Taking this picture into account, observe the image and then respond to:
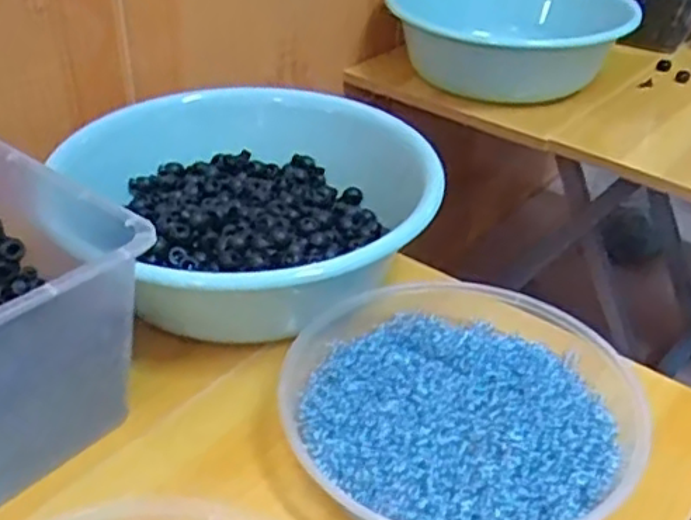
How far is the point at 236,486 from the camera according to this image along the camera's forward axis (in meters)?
0.481

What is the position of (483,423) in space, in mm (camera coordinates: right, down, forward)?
(90, 106, 504)

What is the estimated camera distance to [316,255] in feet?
1.946

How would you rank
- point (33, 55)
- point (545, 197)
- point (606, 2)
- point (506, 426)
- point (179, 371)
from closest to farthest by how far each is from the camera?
1. point (506, 426)
2. point (179, 371)
3. point (33, 55)
4. point (606, 2)
5. point (545, 197)

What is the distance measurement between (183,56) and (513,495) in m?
0.548

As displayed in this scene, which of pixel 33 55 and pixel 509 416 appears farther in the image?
pixel 33 55

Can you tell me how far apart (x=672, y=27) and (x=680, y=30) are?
19 mm

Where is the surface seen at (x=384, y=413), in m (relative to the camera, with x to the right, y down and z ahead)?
(0.025, 0.100, 0.504)

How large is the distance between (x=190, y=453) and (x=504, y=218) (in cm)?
122.8

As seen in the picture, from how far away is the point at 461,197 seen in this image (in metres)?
1.613

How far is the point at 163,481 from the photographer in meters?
0.480

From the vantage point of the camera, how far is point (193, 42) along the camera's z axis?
0.803m

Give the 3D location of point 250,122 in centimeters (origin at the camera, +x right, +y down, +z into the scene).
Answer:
(-8.5, -12.3, 70.7)

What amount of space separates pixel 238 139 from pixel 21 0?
20.7 centimetres

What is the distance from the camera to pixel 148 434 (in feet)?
1.666

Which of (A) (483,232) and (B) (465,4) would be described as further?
(A) (483,232)

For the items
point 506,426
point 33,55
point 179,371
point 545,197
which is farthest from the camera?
point 545,197

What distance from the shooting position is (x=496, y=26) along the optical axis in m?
1.027

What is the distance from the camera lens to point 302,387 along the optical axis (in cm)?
52.0

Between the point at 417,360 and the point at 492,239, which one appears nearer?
the point at 417,360

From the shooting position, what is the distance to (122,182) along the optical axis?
0.672 metres

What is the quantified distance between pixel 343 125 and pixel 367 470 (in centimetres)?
32.9

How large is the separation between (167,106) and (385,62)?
1.347 ft
